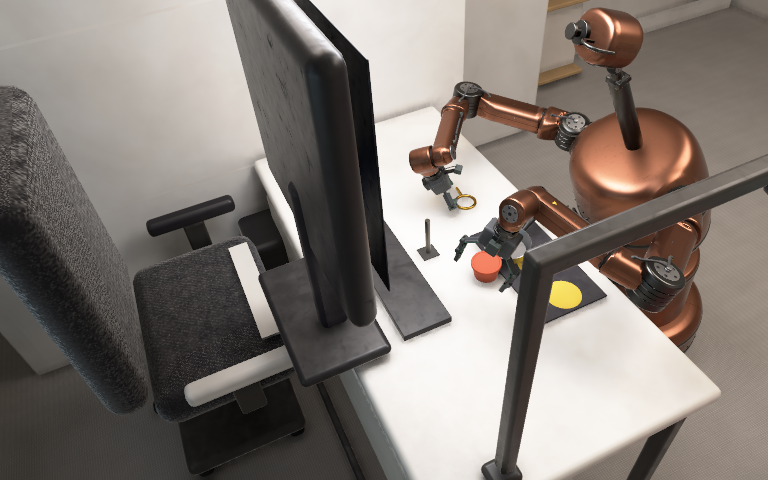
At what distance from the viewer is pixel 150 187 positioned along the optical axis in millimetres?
2168

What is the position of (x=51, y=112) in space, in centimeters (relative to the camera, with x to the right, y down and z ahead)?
(-106.1, -40.7, 185.6)

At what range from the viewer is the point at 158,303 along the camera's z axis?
2.02 meters

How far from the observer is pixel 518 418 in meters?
1.12

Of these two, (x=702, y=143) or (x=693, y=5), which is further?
(x=693, y=5)

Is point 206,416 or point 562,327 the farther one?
point 206,416

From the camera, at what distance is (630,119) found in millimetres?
1616

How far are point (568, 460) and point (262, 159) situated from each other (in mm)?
1535

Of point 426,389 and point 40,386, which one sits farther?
point 40,386

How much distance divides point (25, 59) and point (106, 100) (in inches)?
9.76

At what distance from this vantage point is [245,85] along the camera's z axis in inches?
81.61

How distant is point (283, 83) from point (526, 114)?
46.14 inches

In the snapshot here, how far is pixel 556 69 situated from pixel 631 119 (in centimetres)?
253.2

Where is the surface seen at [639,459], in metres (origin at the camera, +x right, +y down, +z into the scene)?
(0.782, 0.671, 1.779)

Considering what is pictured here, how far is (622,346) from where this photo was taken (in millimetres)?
1551

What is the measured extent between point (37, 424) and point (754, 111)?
413.2 cm

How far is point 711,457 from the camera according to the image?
6.764 feet

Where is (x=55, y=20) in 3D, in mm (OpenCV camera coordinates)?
(-961, -642, 1701)

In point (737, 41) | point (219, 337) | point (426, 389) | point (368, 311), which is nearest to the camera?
point (368, 311)

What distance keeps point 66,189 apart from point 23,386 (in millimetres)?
1349

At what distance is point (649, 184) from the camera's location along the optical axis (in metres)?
1.65

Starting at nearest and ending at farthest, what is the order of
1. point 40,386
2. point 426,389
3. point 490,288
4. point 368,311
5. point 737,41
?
point 368,311
point 426,389
point 490,288
point 40,386
point 737,41

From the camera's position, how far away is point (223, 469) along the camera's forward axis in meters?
2.16
